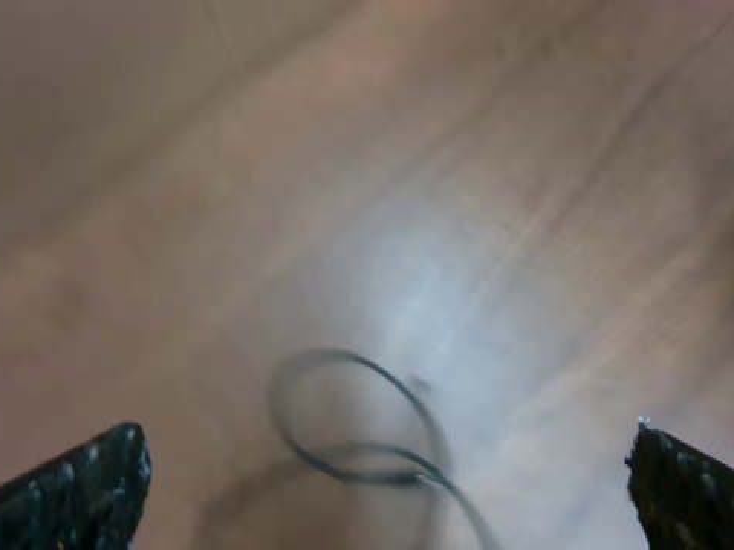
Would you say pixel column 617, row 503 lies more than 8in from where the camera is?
Yep.
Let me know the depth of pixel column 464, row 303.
Roughly 39.5cm from the viewpoint.
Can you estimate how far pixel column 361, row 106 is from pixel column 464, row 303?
Somewhere around 19.9cm.
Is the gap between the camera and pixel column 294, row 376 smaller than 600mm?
Yep.
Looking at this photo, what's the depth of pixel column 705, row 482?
7.0cm from the camera.
